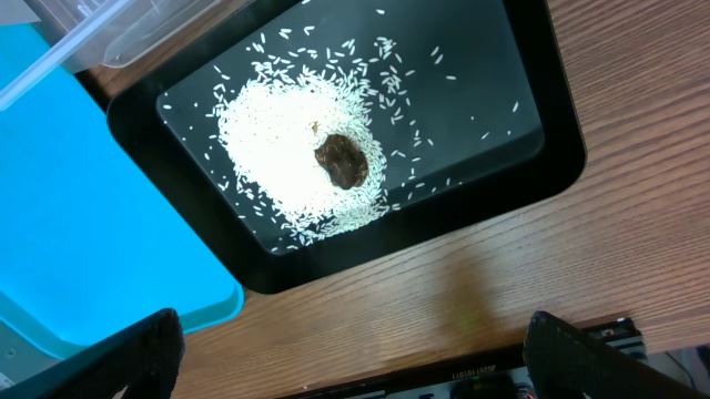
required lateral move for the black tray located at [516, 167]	right
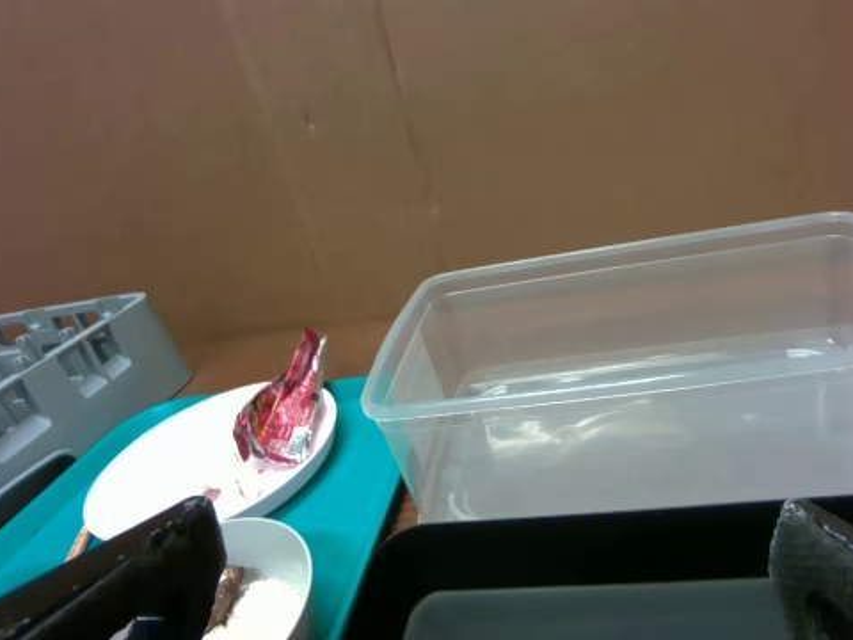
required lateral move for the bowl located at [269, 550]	left
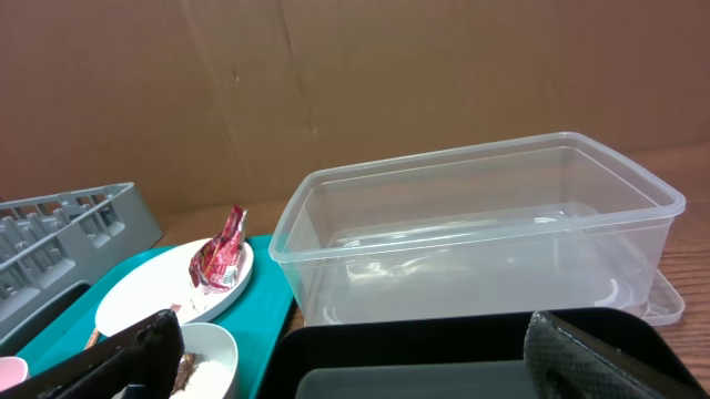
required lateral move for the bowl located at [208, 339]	left
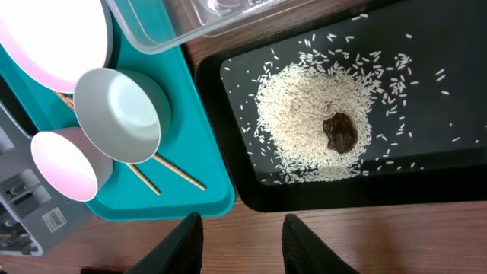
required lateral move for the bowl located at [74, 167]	left
